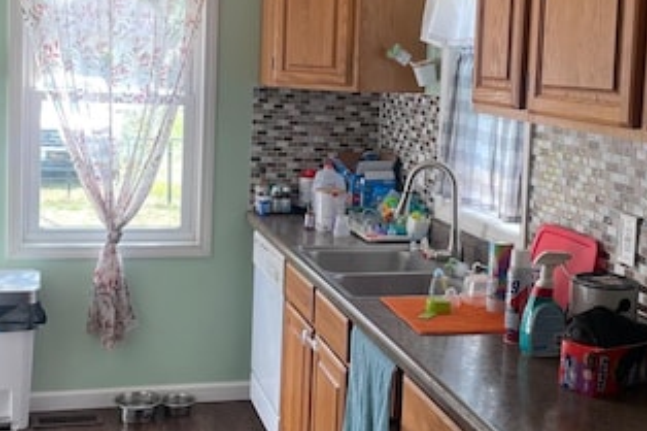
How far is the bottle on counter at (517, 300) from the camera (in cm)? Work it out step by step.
Edges: (522, 248), (513, 343)
Real size ≈ 25.4 cm
Size in pixels = sqrt((522 - 513)^2 + (343 - 248)^2) = 95 px
Focal length ≈ 950 px
Distance from the camera = focal length * real size / size in pixels = 950 * 25.4 / 95 = 254.0 cm
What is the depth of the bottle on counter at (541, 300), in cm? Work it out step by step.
Edges: (546, 252), (540, 357)
Real size ≈ 25.3 cm
Size in pixels = sqrt((546 - 540)^2 + (357 - 252)^2) = 105 px
Distance from the camera = focal length * real size / size in pixels = 950 * 25.3 / 105 = 228.9 cm
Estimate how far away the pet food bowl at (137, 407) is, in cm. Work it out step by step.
Edges: (115, 404), (160, 404)
Real size ≈ 19.5 cm
Size in pixels = 160 - 115 = 45 px
Distance from the camera = focal length * real size / size in pixels = 950 * 19.5 / 45 = 411.7 cm
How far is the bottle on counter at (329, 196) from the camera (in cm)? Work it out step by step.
Edges: (328, 159), (328, 232)
Real size ≈ 29.3 cm
Size in pixels = 232 - 159 = 73 px
Distance from the camera = focal length * real size / size in pixels = 950 * 29.3 / 73 = 381.3 cm
